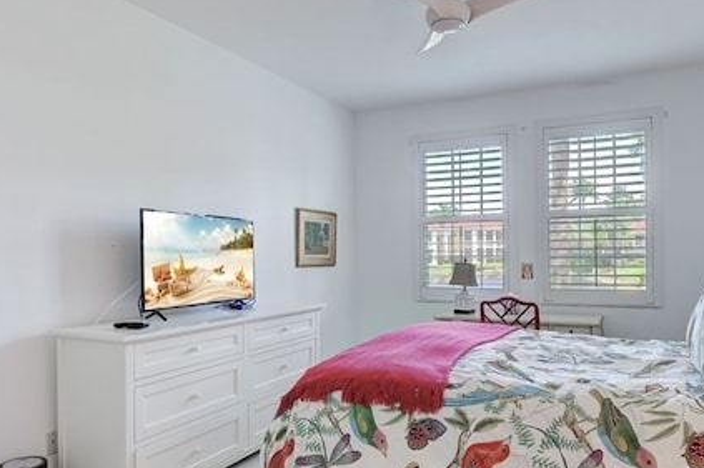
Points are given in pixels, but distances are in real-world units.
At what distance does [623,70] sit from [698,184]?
104 centimetres

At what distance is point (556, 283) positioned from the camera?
14.4 ft

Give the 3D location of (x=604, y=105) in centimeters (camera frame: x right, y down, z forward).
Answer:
(206, -104, 425)

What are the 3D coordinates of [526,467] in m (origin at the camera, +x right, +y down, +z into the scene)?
(0.57, 0.76, 1.65)

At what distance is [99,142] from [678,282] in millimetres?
4075

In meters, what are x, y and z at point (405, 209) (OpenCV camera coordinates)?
(0.52, -0.23, 5.11)

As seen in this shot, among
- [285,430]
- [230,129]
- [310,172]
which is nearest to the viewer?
[285,430]

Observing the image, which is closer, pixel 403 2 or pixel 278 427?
pixel 278 427

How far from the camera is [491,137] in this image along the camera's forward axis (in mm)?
4720

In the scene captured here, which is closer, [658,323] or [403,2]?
[403,2]

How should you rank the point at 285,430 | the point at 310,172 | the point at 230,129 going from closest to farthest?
the point at 285,430 → the point at 230,129 → the point at 310,172

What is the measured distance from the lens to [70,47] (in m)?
2.87

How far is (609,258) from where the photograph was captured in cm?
421

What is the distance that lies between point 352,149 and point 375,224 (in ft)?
2.55

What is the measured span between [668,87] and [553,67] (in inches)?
36.5

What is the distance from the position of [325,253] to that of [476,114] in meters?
1.85

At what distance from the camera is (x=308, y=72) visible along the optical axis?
4249 millimetres

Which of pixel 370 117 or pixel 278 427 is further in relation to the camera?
pixel 370 117

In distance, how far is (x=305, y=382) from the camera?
6.89 ft

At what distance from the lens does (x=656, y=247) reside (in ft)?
13.2

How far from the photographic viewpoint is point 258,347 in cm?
320

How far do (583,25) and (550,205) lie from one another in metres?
1.60

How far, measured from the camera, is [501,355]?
2.28m
